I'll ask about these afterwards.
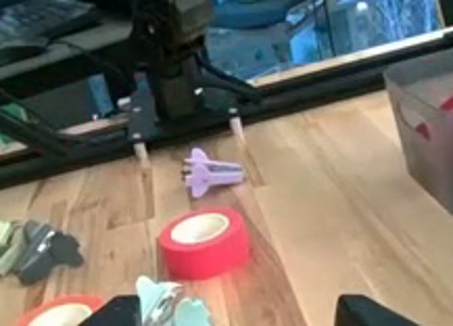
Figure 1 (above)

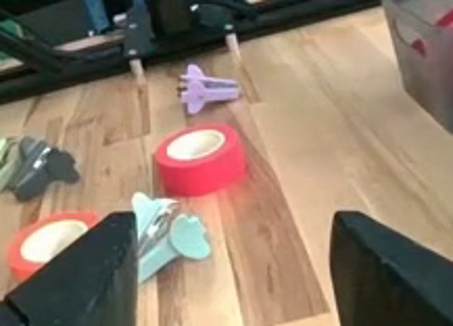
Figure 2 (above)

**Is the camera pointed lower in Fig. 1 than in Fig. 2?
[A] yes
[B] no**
B

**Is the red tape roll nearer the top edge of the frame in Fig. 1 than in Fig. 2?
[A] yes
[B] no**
B

